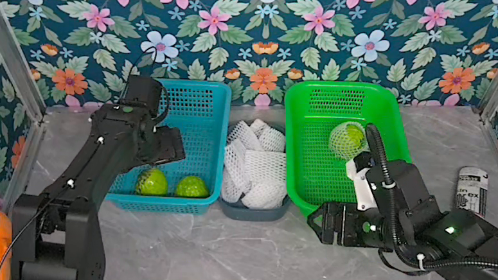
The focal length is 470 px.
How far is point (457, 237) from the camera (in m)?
0.553
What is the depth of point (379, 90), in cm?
114.6
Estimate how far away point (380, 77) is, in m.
1.190
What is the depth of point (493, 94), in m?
1.205
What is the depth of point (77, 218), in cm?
52.9
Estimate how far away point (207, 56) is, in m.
1.143
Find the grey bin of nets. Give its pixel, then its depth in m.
(232, 211), 1.011 m
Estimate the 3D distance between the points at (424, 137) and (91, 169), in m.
0.865
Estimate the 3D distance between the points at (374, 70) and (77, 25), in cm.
71.7
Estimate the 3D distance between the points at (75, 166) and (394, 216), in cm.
41.5
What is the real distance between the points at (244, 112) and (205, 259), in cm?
42.2
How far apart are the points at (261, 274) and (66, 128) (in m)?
0.636
